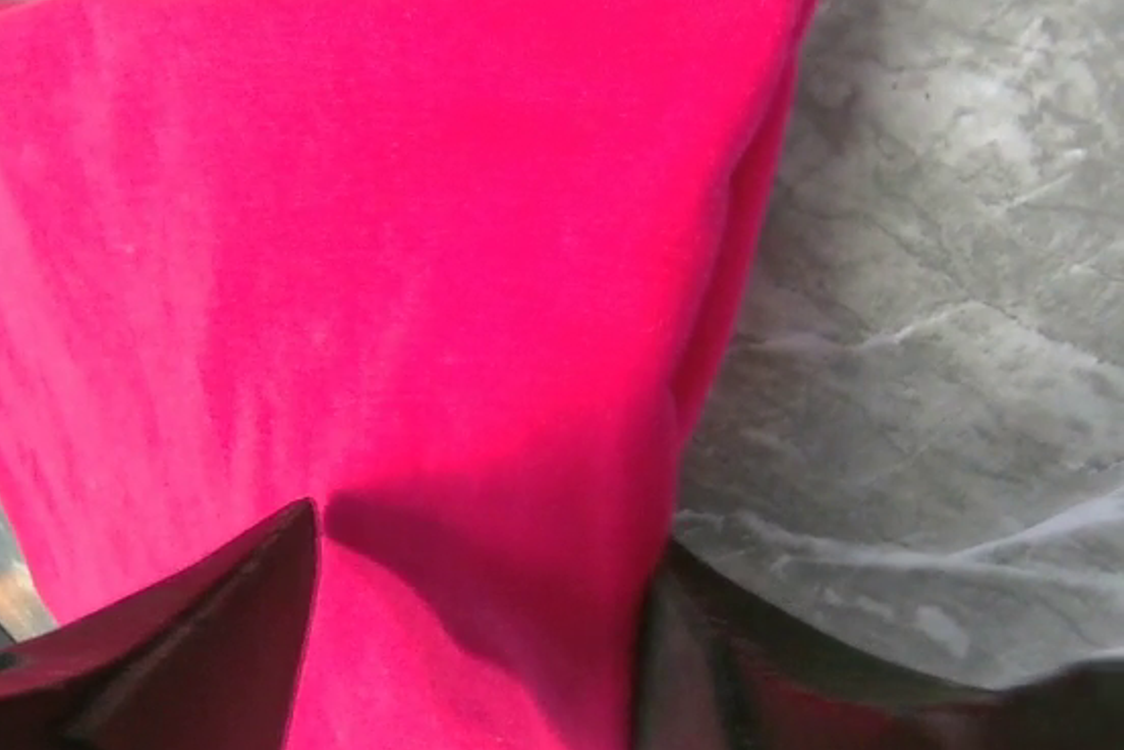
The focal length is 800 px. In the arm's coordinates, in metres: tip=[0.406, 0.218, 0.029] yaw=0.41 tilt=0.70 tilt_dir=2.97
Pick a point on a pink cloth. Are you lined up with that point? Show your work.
Pink cloth: at (387, 245)
Where the gripper would land if lowered vertically: (459, 519)
Error right in the image ≈ -0.010 m
Error up in the image ≈ 0.051 m
Image right, in the arm's axes = (cos(yaw), sin(yaw)) = (cos(0.41), sin(0.41)) = (0.917, 0.399)
Image up, in the arm's axes = (-sin(yaw), cos(yaw)) = (-0.399, 0.917)
Move = error right × image right + error up × image up = -0.010 × (0.917, 0.399) + 0.051 × (-0.399, 0.917) = (-0.030, 0.043) m
Goal = tip + move = (0.406, 0.218) + (-0.030, 0.043) = (0.376, 0.261) m
Length of the move = √((-0.030)² + 0.043²) = 0.052 m
Lined up (within 0.02 m)? 0.052 ≥ 0.02, so no
